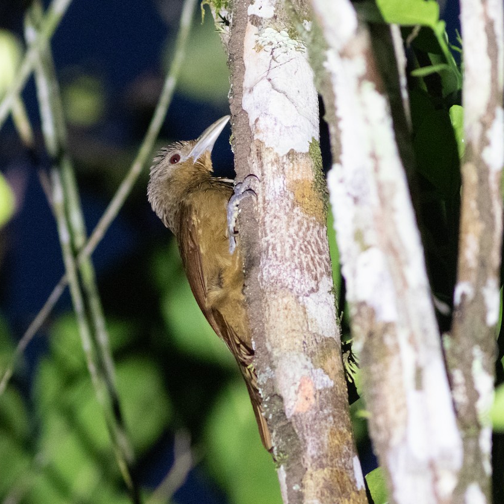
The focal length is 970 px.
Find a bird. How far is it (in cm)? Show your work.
Pixel: (207, 246)
Endpoints: (178, 141), (268, 448)
Apparent size = √((268 - 178)² + (448 - 141)²) = 320 px
True size ≈ 21.5 cm
Depth = focal length × true size / apparent size = 970 × 21.5 / 320 = 65.2 cm
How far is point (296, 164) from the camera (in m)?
0.49
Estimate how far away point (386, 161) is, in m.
0.37
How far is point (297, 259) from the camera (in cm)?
47.4
